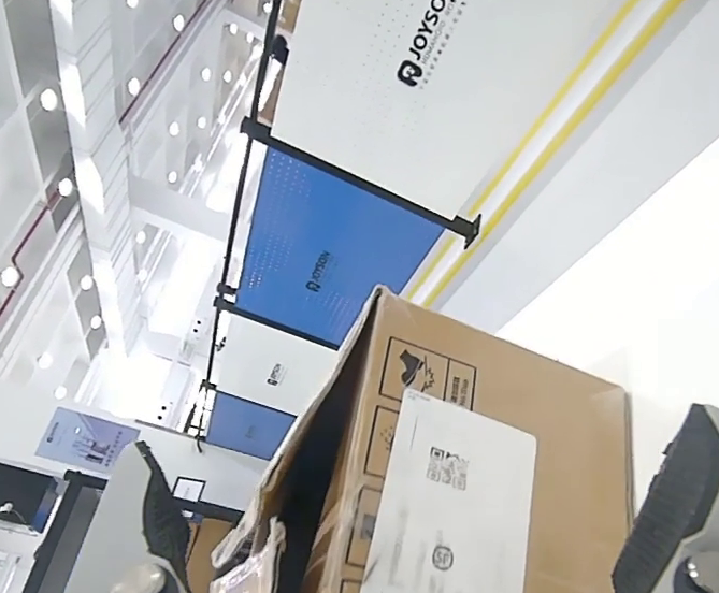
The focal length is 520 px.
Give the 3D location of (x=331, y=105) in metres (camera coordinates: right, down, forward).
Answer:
(-0.118, -0.754, 2.365)

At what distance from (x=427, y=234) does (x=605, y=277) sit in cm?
242.4

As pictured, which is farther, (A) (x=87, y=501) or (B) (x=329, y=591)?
(A) (x=87, y=501)

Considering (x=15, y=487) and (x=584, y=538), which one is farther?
(x=15, y=487)

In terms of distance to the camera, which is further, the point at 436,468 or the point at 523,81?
the point at 523,81

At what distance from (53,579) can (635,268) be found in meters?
1.157

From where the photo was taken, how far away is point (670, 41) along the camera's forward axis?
1576mm

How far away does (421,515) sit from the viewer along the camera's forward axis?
0.678ft

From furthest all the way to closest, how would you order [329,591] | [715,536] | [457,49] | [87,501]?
[457,49]
[87,501]
[329,591]
[715,536]

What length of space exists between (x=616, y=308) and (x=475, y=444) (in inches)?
6.53

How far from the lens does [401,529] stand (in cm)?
20.2

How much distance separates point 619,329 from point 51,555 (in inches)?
43.65

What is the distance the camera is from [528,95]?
84.52 inches

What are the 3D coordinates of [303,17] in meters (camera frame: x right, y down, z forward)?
(-0.205, -0.991, 2.129)

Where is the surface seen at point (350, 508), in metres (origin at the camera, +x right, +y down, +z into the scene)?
(-0.005, 0.088, 0.200)

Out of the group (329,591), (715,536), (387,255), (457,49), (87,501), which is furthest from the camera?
(387,255)

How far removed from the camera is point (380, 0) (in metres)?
2.014

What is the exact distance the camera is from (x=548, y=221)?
1919mm

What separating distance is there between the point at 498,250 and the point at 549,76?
0.714 m

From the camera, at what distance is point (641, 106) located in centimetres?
159.6

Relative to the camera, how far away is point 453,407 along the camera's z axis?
23.6cm

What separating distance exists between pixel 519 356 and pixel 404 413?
0.251ft

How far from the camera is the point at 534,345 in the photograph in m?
0.419
